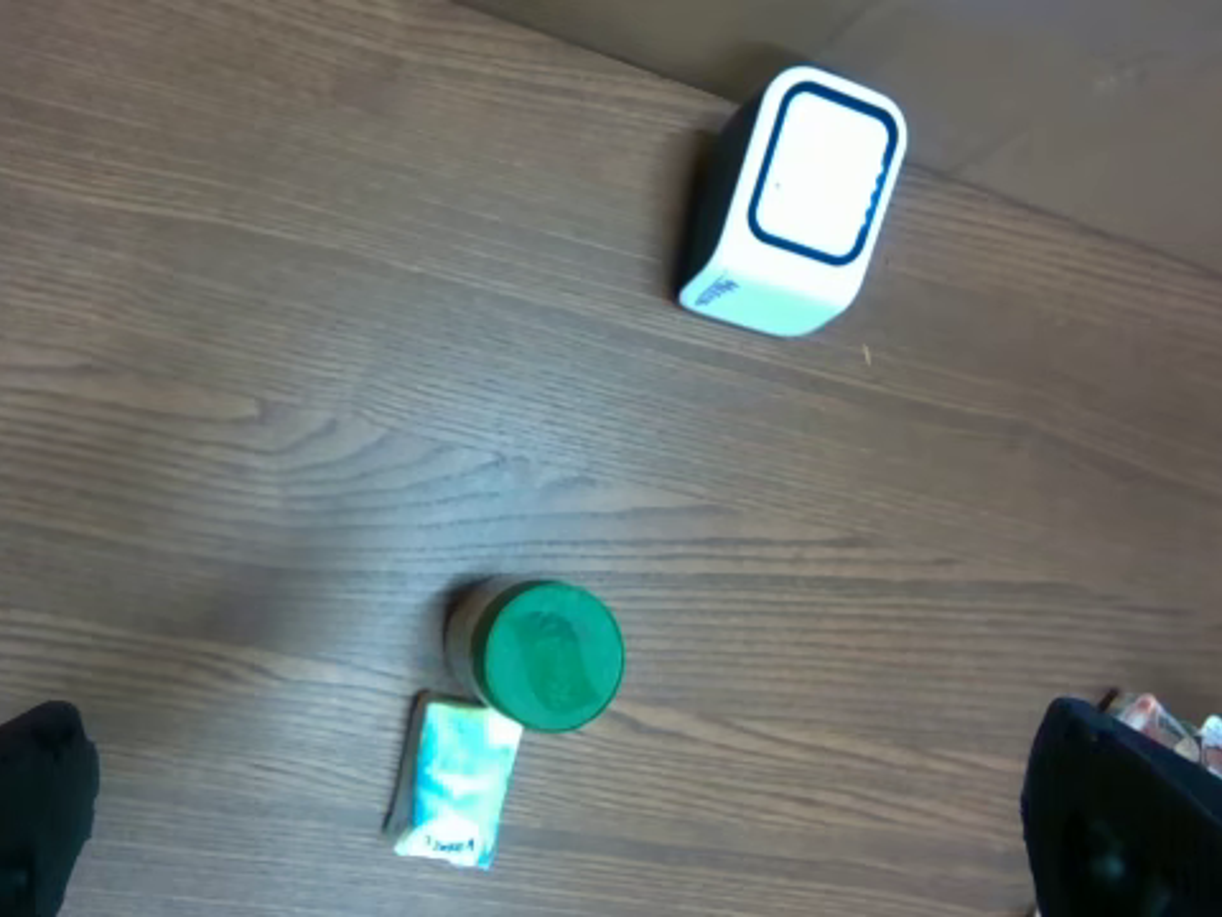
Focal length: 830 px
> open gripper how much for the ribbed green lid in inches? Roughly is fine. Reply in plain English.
I'd say 3 inches.
